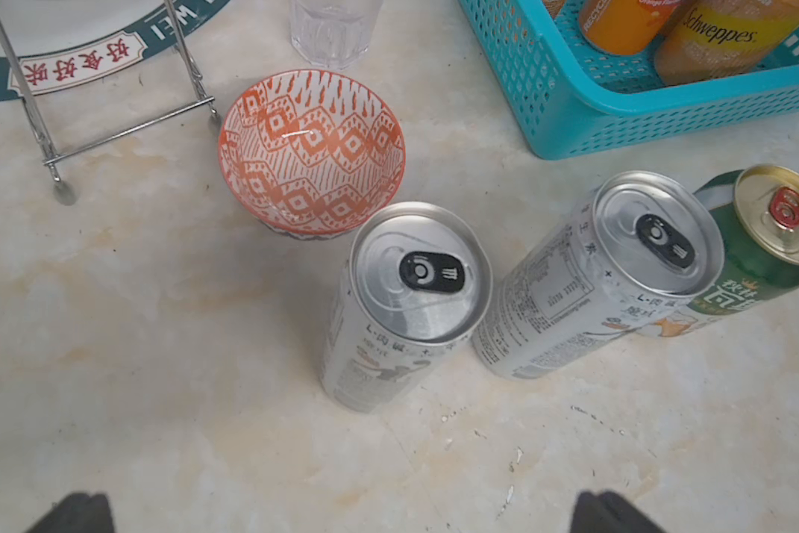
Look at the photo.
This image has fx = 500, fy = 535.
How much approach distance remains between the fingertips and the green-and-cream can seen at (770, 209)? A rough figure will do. about 16 centimeters
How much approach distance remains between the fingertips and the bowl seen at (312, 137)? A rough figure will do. about 28 centimeters
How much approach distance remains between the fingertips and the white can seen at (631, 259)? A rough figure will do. about 11 centimeters
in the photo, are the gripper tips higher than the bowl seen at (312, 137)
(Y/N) N
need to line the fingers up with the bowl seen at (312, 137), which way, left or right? left
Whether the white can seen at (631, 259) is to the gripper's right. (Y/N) Y
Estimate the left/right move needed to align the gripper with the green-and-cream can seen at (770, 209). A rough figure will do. right by 22 centimeters
